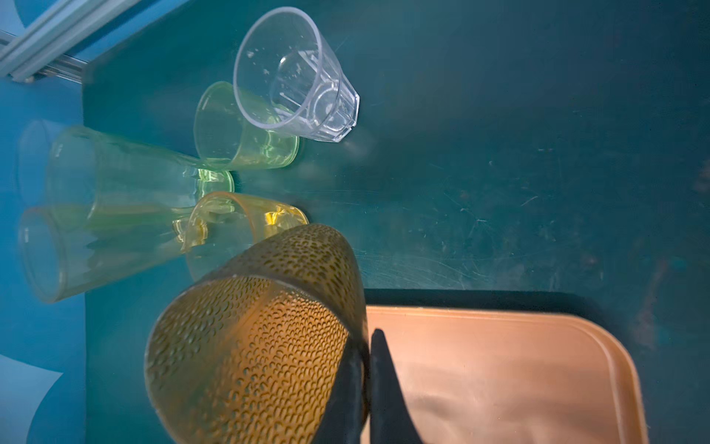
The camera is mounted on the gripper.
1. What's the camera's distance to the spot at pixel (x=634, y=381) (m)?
about 0.167 m
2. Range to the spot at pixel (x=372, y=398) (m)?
about 0.065 m
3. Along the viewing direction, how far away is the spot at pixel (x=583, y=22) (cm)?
about 18.4 cm
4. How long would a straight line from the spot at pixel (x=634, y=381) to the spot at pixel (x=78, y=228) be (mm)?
about 434 mm
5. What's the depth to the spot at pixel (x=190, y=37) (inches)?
about 14.4 in
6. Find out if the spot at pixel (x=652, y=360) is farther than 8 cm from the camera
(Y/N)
Y
